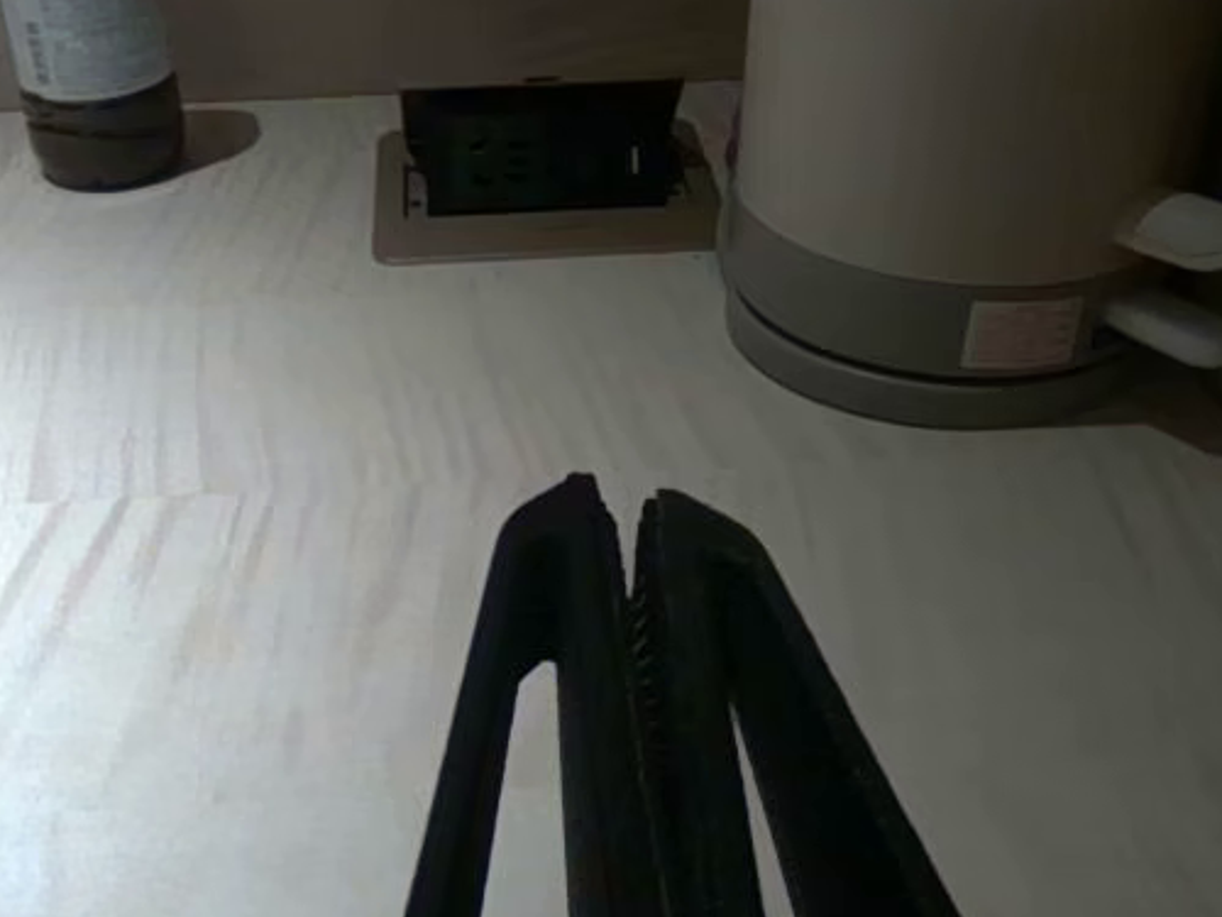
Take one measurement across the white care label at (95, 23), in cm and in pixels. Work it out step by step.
Physical span ≈ 5.9 cm
Endpoints: (10, 37), (160, 14)
Span in pixels = √((160 − 10)² + (37 − 14)²) = 152 px
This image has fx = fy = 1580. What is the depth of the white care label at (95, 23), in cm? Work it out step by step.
Distance = focal length × physical span / span in pixels = 1580 × 5.9 / 152 = 61.3 cm
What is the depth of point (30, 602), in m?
0.437
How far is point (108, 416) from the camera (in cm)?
51.4
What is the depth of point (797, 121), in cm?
47.6
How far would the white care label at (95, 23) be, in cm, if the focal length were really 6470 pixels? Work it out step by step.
Distance = focal length × physical span / span in pixels = 6470 × 5.9 / 152 = 251.1 cm
